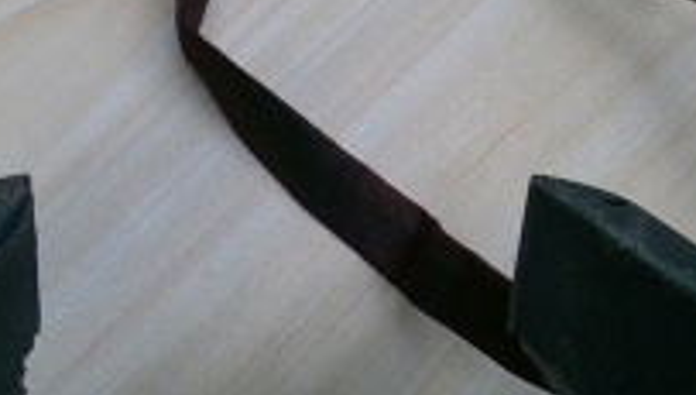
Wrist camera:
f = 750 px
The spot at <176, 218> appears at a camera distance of 5.6 inches.
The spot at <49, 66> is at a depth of 6.0 inches.
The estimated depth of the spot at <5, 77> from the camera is 5.9 inches.
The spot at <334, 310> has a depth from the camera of 5.5 inches.
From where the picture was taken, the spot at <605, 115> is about 6.6 inches away.
